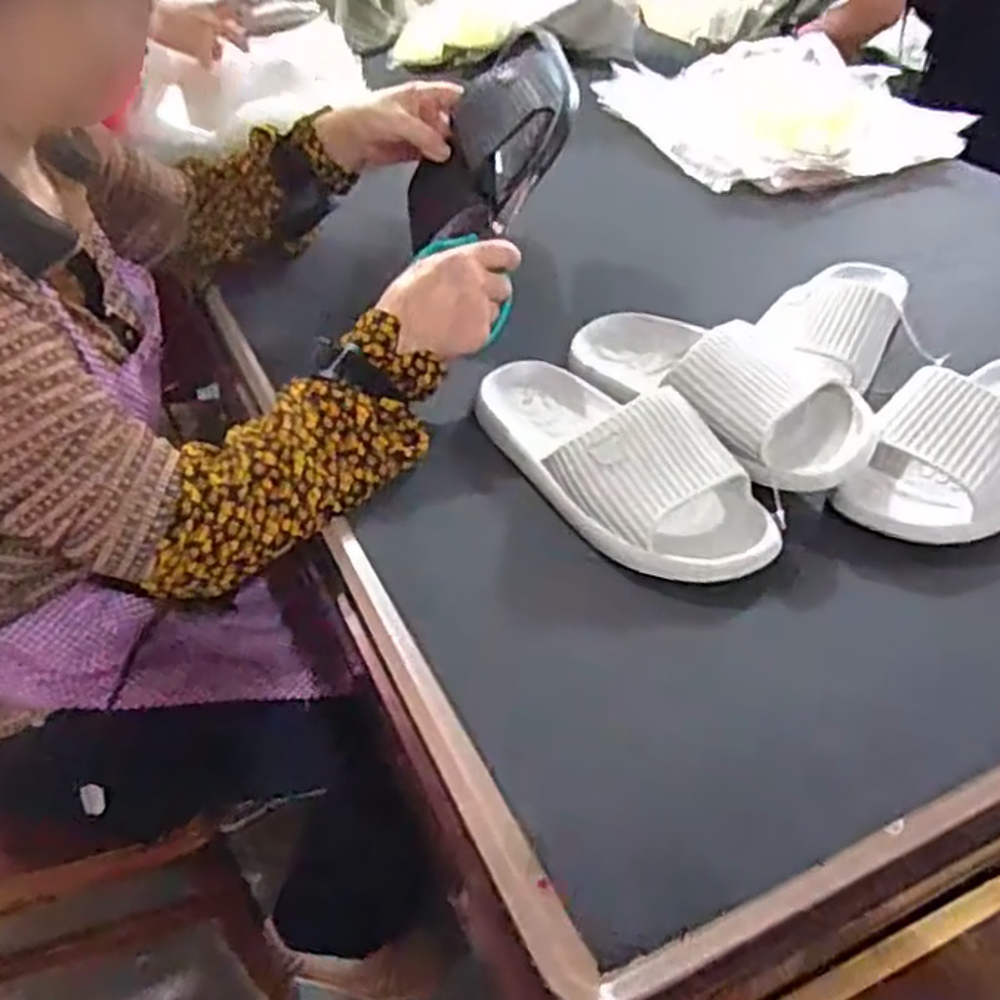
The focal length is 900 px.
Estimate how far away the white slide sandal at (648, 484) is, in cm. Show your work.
Edges: (528, 361), (731, 581)
Actual span ≈ 21.3 cm
Span in the image = sqrt((731 - 528)^2 + (581 - 361)^2) = 299 px
Distance = focal length * actual span / span in the image = 900 * 21.3 / 299 = 64.1 cm
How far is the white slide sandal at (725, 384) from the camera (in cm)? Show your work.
Edges: (592, 320), (852, 474)
Actual span ≈ 23.2 cm
Span in the image = sqrt((852 - 592)^2 + (474 - 320)^2) = 302 px
Distance = focal length * actual span / span in the image = 900 * 23.2 / 302 = 69.1 cm
